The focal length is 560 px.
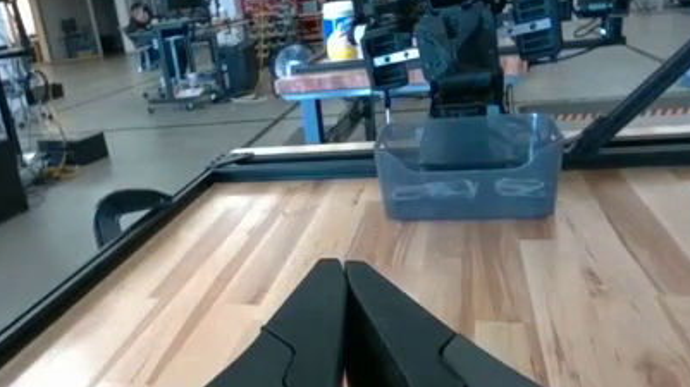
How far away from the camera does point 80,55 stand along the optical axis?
16.809ft

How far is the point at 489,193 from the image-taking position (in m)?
0.604

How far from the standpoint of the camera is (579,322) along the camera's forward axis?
0.419m

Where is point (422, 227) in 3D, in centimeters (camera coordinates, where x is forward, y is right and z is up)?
(60.6, 8.1, -3.7)

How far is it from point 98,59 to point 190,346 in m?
5.541

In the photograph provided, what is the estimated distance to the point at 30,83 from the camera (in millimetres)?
4580

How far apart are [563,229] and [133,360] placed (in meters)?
0.417

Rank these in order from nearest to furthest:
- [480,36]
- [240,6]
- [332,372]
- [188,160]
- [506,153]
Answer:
[332,372], [480,36], [506,153], [188,160], [240,6]

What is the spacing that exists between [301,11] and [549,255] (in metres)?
4.641

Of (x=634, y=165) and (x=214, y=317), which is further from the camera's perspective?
(x=634, y=165)

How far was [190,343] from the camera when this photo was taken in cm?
43.8

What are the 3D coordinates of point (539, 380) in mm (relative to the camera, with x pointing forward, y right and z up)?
(365, 123, -120)

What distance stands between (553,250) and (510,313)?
11.5cm

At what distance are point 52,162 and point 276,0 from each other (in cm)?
231.2

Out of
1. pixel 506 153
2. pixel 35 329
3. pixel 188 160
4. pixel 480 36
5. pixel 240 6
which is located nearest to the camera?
pixel 35 329

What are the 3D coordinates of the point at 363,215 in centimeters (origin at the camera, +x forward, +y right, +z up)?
(65.3, 2.0, -2.6)

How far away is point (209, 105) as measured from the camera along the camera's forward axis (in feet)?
17.156

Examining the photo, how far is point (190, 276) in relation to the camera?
1.807 feet

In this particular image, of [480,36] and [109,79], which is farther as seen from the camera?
[109,79]

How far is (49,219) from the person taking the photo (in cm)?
345.4

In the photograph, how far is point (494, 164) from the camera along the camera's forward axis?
2.367 ft

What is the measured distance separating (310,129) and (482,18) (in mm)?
1433

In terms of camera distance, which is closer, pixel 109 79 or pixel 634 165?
pixel 634 165
